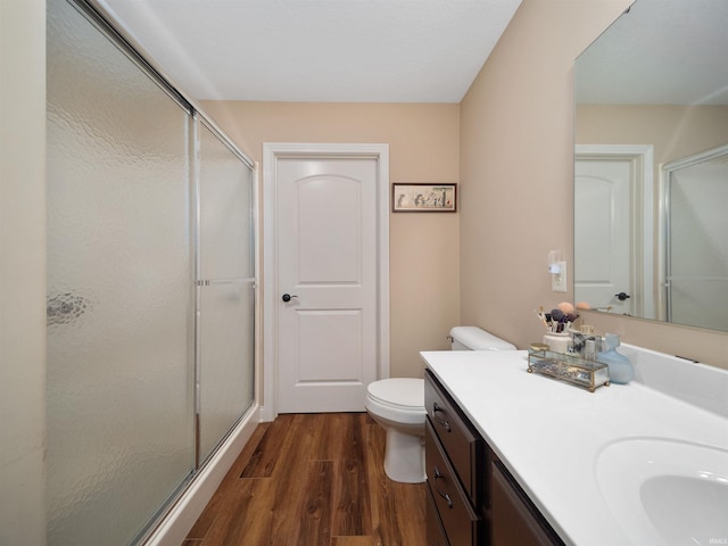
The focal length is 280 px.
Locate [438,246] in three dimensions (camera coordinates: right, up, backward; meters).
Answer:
(0.56, 0.20, -2.11)

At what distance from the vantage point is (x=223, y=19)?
1.40 m

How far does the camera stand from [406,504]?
1.31 metres

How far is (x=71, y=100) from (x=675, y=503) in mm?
1564

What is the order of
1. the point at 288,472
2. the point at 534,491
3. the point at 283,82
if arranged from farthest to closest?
the point at 283,82 > the point at 288,472 > the point at 534,491

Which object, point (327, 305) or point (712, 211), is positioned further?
point (327, 305)

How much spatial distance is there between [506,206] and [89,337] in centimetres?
176

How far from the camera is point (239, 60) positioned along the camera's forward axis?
65.6 inches

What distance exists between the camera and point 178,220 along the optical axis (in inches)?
46.7

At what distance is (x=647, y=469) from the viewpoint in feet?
1.47

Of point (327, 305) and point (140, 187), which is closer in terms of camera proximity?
point (140, 187)

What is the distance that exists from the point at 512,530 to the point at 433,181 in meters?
1.99

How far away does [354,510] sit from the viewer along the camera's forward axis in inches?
50.2

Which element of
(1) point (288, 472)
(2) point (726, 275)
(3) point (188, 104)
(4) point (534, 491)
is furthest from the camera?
(1) point (288, 472)

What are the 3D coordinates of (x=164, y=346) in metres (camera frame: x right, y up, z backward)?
(-0.80, -0.29, -1.11)

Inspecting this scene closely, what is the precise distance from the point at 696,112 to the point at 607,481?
33.2 inches

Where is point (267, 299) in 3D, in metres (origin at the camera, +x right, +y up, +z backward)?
(-0.70, -0.20, -2.04)

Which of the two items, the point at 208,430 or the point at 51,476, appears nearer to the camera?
the point at 51,476

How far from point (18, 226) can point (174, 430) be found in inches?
37.1

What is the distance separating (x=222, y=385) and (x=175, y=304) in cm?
65

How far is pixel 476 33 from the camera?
147 centimetres

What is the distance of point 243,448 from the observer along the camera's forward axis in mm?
1737

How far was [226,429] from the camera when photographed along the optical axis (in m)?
1.62
